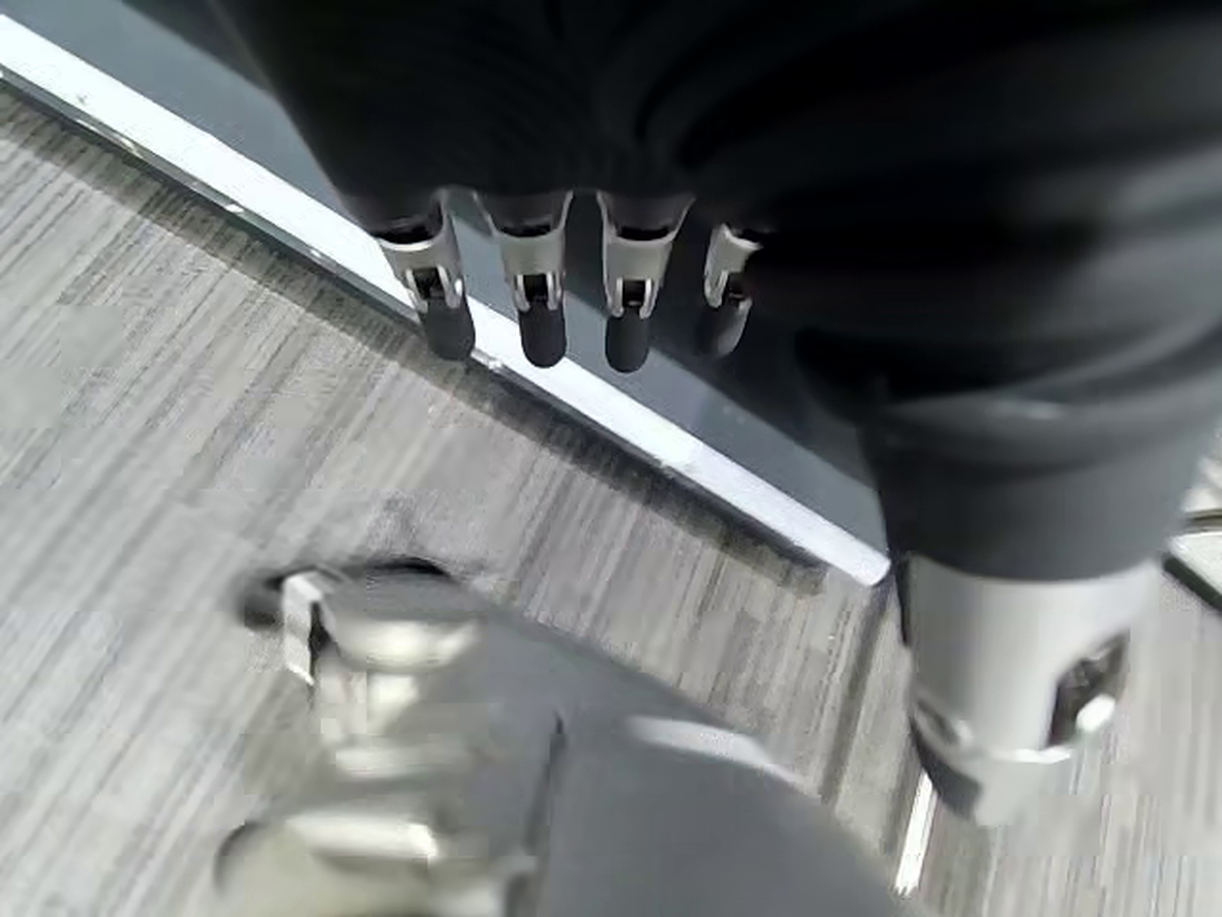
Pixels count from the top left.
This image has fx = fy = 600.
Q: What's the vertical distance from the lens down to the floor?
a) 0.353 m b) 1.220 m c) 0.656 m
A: c
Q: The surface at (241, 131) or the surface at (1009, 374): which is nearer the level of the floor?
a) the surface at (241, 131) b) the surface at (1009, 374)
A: a
